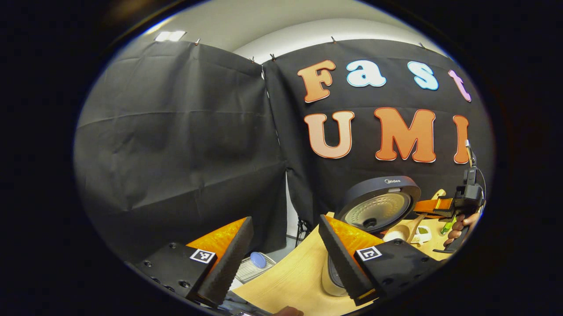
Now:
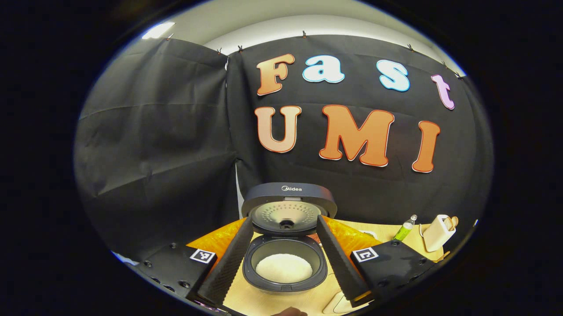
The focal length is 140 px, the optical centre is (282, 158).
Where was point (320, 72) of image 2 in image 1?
[363, 76]
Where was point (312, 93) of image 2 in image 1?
[361, 97]
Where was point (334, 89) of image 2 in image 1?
[380, 92]
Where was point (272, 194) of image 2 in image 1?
[380, 187]
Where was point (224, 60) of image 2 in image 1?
[260, 69]
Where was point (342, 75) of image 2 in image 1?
[383, 79]
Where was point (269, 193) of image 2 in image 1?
[376, 187]
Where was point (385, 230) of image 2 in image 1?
[435, 224]
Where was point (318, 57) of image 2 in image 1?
[356, 62]
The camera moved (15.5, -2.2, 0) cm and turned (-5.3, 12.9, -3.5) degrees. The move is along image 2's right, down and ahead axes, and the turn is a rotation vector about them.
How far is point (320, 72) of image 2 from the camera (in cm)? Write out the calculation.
In image 1: (363, 76)
Lens distortion: too large to triangulate
Depth ≈ 62.3 cm
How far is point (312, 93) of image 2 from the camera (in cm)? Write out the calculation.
In image 1: (361, 97)
Lens distortion: too large to triangulate
Depth ≈ 67.4 cm
